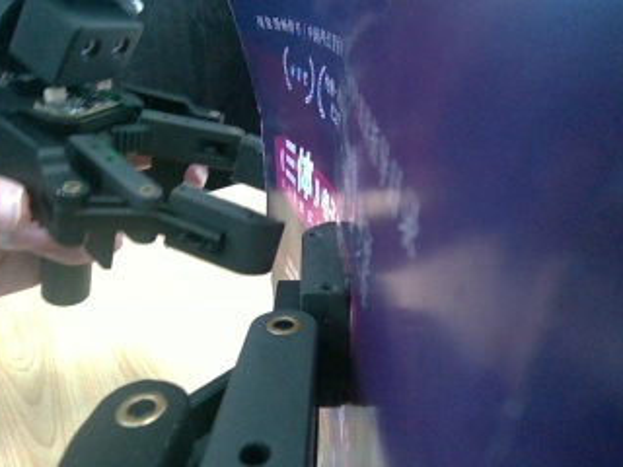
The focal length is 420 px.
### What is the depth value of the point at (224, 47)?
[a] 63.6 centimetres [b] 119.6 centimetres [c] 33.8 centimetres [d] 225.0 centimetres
[b] 119.6 centimetres

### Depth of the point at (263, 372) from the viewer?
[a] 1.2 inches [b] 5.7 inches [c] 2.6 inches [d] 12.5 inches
[c] 2.6 inches

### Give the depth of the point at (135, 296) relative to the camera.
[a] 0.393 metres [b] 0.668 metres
[a] 0.393 metres

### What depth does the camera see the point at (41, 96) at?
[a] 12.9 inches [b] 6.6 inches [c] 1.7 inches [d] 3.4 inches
[b] 6.6 inches

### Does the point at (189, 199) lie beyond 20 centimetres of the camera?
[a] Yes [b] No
[b] No

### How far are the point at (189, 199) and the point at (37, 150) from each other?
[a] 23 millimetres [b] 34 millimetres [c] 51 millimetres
[c] 51 millimetres

